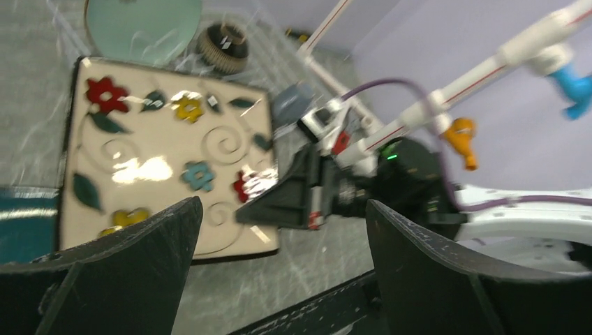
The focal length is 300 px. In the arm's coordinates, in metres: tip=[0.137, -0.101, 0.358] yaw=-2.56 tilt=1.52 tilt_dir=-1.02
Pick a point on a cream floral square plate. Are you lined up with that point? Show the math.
Cream floral square plate: at (167, 132)
Going straight down, the gripper lands at: (134, 311)
Offset right in the image ≈ -0.047 m, ignoring height (the point only appears right of the landing spot because of the viewpoint)
Offset up in the image ≈ 0.149 m
Image right, in the arm's axes = (cos(yaw), sin(yaw)) = (cos(-2.56), sin(-2.56)) = (-0.836, -0.549)
Image up, in the arm's axes = (-sin(yaw), cos(yaw)) = (0.549, -0.836)
Move = offset right · image right + offset up · image up = -0.047 · (-0.836, -0.549) + 0.149 · (0.549, -0.836) = (0.121, -0.099) m
Goal = tip + move = (0.137, -0.101) + (0.121, -0.099) = (0.258, -0.200) m
Distance to move = √(0.121² + (-0.099)²) = 0.156 m
Lined up (within 0.02 m)? 0.156 ≥ 0.02, so no
